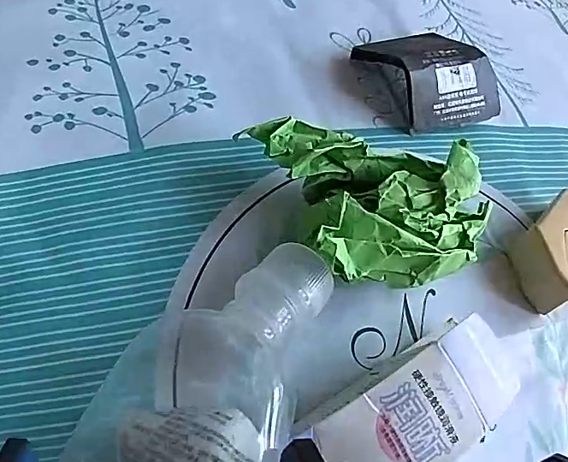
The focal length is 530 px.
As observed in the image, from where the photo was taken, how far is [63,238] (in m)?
0.187

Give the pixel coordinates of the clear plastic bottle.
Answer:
(198, 417)

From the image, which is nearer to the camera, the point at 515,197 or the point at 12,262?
the point at 12,262

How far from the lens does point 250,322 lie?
158mm

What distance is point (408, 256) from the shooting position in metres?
0.174

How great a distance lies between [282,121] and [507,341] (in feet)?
0.418

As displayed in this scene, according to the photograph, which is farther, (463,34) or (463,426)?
(463,34)

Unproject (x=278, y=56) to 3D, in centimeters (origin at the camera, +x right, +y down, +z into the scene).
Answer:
(0.1, -8.6, 25.3)

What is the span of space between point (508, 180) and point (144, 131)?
0.574 feet

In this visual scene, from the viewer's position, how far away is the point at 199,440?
4.94 inches

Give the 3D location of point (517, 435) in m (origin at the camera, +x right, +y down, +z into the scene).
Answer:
(0.100, 0.076, 0.189)

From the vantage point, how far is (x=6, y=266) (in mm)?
177

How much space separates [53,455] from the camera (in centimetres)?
15.0

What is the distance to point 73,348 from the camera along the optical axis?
0.553 feet

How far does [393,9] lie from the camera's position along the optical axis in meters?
0.294

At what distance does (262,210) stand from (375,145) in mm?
66

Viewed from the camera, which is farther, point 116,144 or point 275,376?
point 116,144

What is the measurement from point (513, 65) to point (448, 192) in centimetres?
17.5
